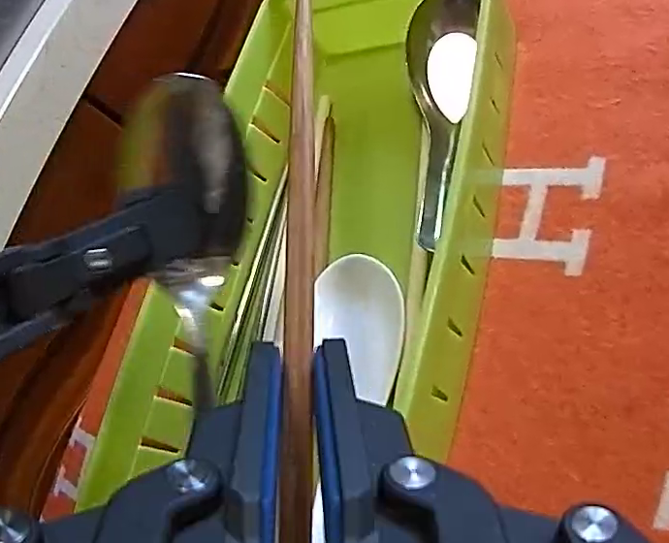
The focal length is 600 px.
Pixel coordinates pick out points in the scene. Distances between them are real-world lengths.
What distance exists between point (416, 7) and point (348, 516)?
0.225 meters

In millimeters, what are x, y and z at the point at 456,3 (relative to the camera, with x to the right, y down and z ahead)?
(51, -108, 220)

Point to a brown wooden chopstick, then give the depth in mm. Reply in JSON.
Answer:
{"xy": [301, 156], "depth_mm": 149}

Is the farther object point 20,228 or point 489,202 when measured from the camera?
point 20,228

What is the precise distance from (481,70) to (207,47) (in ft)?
0.923

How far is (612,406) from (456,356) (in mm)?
51

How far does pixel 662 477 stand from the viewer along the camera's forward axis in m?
0.143

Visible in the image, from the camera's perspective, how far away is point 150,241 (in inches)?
6.00

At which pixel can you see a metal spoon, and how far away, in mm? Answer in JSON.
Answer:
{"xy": [444, 79], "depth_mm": 225}

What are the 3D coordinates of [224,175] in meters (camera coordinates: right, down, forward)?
(-0.032, -0.027, 0.168)

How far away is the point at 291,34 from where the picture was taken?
0.883ft

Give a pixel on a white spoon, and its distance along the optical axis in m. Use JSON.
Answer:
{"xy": [359, 311], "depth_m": 0.210}

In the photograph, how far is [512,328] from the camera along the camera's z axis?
0.188 metres

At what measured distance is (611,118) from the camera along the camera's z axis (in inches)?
7.63

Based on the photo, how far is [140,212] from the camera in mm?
151

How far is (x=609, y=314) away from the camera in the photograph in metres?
0.171

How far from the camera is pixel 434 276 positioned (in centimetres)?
15.6

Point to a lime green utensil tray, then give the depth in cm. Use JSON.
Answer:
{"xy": [473, 156], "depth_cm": 17.6}

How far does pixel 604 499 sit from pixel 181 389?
0.158 metres

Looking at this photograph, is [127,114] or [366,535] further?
[127,114]

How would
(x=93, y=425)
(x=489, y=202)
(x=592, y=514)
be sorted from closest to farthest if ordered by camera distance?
(x=592, y=514) < (x=489, y=202) < (x=93, y=425)
